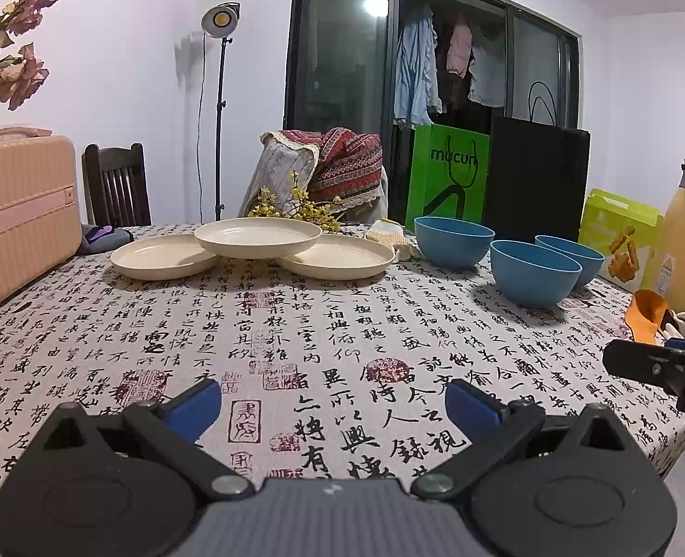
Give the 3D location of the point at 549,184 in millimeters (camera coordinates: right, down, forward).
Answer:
(514, -239, 746)

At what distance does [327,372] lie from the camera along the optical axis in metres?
0.304

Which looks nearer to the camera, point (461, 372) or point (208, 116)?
point (461, 372)

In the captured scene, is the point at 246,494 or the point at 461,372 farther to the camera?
the point at 461,372

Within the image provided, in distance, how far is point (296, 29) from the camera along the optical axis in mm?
1842

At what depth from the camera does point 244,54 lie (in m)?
1.720

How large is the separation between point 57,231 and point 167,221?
129.9 centimetres

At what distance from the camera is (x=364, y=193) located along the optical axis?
53.56 inches

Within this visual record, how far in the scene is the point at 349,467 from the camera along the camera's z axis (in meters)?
0.206

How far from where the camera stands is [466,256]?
576mm

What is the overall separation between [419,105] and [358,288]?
2.682m

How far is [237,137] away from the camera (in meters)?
1.855

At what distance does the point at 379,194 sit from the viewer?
1421 mm

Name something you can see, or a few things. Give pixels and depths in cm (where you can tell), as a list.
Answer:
- pink case (12, 212)
- worktop (290, 330): 37.0 cm

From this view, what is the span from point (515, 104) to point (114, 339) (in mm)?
2880

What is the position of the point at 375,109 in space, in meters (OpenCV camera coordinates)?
(0.228, -1.136, 2.166)

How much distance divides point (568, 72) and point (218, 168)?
2.912 metres
